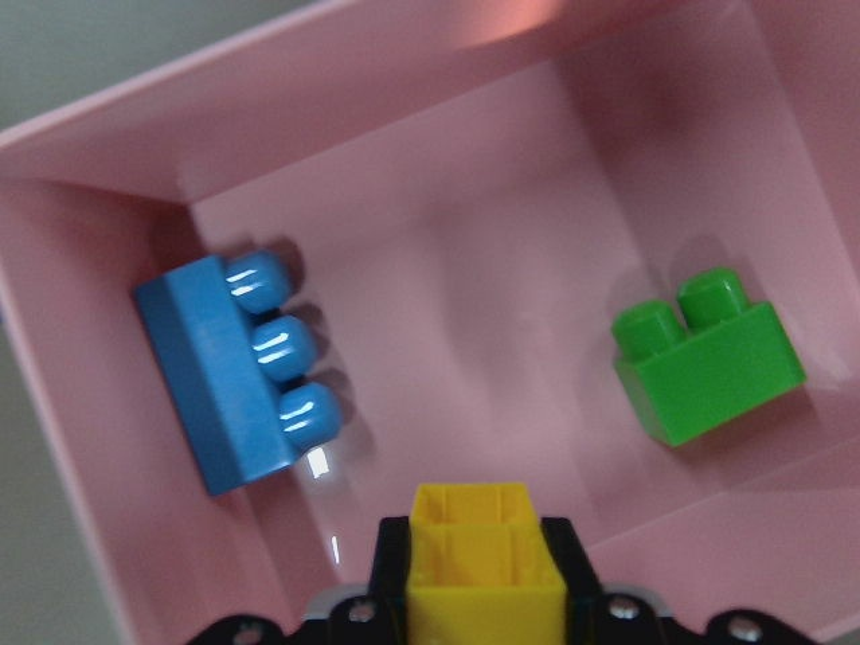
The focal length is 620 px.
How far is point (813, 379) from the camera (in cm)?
29.0
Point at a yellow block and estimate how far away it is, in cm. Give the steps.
Pixel: (473, 551)
Edge pixels: (410, 564), (554, 564)
Size in the image = 554 - 410 = 144 px
True size: about 2.9 cm
Distance = focal length * true size / size in the image = 620 * 2.9 / 144 = 12.5 cm
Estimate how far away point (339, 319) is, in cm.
29.0
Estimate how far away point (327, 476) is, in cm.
29.0
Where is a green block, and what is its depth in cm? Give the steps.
Pixel: (691, 379)
Edge pixels: (626, 391), (776, 315)
Size in the image = sqrt((776 - 626)^2 + (391 - 315)^2) = 168 px
True size: about 6.8 cm
Distance = focal length * true size / size in the image = 620 * 6.8 / 168 = 25.1 cm
